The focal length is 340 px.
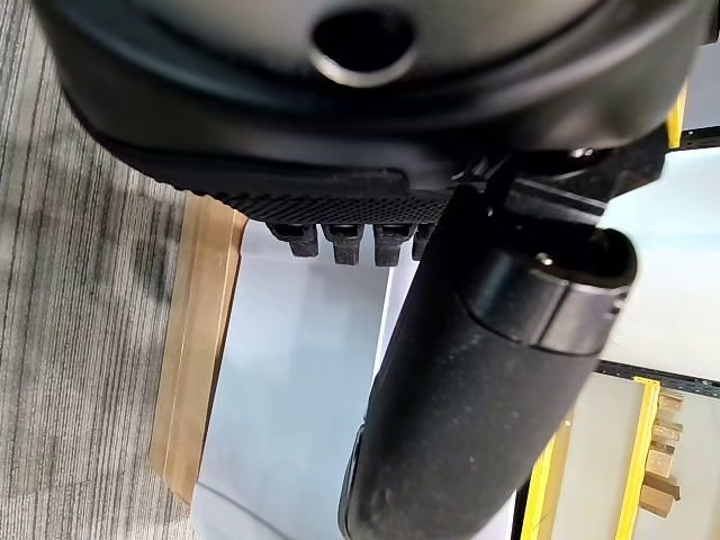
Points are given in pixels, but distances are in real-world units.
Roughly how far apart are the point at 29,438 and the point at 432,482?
0.656 meters

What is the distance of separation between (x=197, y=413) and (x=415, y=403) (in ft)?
1.654

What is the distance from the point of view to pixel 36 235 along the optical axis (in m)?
0.441

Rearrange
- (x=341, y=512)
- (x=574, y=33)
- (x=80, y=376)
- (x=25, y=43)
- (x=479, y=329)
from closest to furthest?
(x=574, y=33)
(x=479, y=329)
(x=341, y=512)
(x=25, y=43)
(x=80, y=376)

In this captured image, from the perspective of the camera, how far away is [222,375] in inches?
16.57

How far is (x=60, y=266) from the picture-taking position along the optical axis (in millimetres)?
462

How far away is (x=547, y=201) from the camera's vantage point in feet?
0.207

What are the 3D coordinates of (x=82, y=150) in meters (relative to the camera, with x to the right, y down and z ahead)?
(-0.406, -0.183, 0.462)

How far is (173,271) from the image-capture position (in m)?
0.562

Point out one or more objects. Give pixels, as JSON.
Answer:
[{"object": "wooden board", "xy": [197, 349]}]

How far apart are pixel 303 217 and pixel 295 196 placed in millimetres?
32

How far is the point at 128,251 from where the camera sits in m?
0.516

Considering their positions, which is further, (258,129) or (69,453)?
(69,453)

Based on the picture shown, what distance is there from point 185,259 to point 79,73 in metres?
0.557

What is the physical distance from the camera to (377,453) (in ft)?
0.262

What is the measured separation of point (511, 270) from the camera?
0.057m

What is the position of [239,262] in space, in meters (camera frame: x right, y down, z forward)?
(-0.175, -0.026, 0.426)

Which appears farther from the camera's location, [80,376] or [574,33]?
[80,376]
